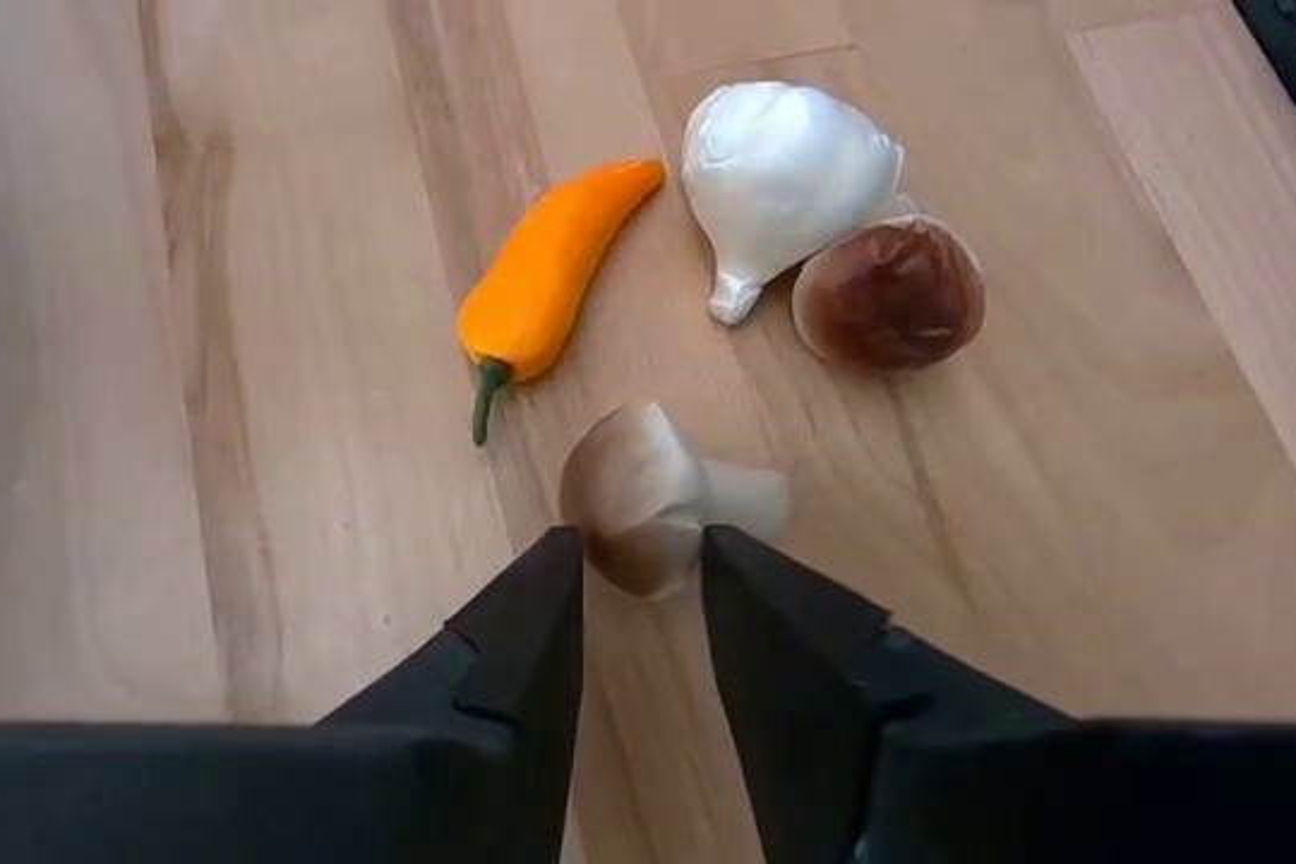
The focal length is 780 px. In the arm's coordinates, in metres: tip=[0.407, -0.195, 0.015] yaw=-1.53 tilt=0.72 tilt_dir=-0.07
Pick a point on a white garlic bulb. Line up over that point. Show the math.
White garlic bulb: at (781, 164)
Going straight down, the gripper lands at: (642, 576)
Error right in the image ≈ 0.020 m
Error up in the image ≈ 0.058 m
Image right, in the arm's axes = (cos(yaw), sin(yaw)) = (cos(-1.53), sin(-1.53)) = (0.041, -0.999)
Image up, in the arm's axes = (-sin(yaw), cos(yaw)) = (0.999, 0.041)
Move = error right × image right + error up × image up = 0.020 × (0.041, -0.999) + 0.058 × (0.999, 0.041) = (0.059, -0.018) m
Goal = tip + move = (0.407, -0.195) + (0.059, -0.018) = (0.466, -0.213) m
Distance to move = √(0.059² + (-0.018)²) = 0.062 m
Lined up already (within 0.02 m)? 0.062 ≥ 0.02, so no
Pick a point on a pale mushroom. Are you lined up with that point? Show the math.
Pale mushroom: at (642, 495)
Going straight down, the gripper lands at: (642, 576)
Error right in the image ≈ 0.000 m
Error up in the image ≈ 0.010 m
Image right, in the arm's axes = (cos(yaw), sin(yaw)) = (cos(-1.53), sin(-1.53)) = (0.041, -0.999)
Image up, in the arm's axes = (-sin(yaw), cos(yaw)) = (0.999, 0.041)
Move = error right × image right + error up × image up = 0.000 × (0.041, -0.999) + 0.010 × (0.999, 0.041) = (0.010, 0.000) m
Goal = tip + move = (0.407, -0.195) + (0.010, 0.000) = (0.417, -0.195) m
Distance to move = √(0.010² + 0.000²) = 0.010 m
Lined up (within 0.02 m)? 0.010 < 0.02, so yes
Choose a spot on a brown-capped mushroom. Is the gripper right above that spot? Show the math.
Brown-capped mushroom: at (889, 291)
Going straight down, the gripper lands at: (642, 576)
Error right in the image ≈ 0.039 m
Error up in the image ≈ 0.042 m
Image right, in the arm's axes = (cos(yaw), sin(yaw)) = (cos(-1.53), sin(-1.53)) = (0.041, -0.999)
Image up, in the arm's axes = (-sin(yaw), cos(yaw)) = (0.999, 0.041)
Move = error right × image right + error up × image up = 0.039 × (0.041, -0.999) + 0.042 × (0.999, 0.041) = (0.044, -0.037) m
Goal = tip + move = (0.407, -0.195) + (0.044, -0.037) = (0.451, -0.232) m
Distance to move = √(0.044² + (-0.037)²) = 0.057 m
Lined up (within 0.02 m)? 0.057 ≥ 0.02, so no
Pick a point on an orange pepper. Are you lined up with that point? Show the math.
Orange pepper: at (546, 253)
Going straight down, the gripper lands at: (642, 576)
Error right in the image ≈ -0.014 m
Error up in the image ≈ 0.053 m
Image right, in the arm's axes = (cos(yaw), sin(yaw)) = (cos(-1.53), sin(-1.53)) = (0.041, -0.999)
Image up, in the arm's axes = (-sin(yaw), cos(yaw)) = (0.999, 0.041)
Move = error right × image right + error up × image up = -0.014 × (0.041, -0.999) + 0.053 × (0.999, 0.041) = (0.052, 0.016) m
Goal = tip + move = (0.407, -0.195) + (0.052, 0.016) = (0.459, -0.179) m
Distance to move = √(0.052² + 0.016²) = 0.054 m
Lined up (within 0.02 m)? 0.054 ≥ 0.02, so no
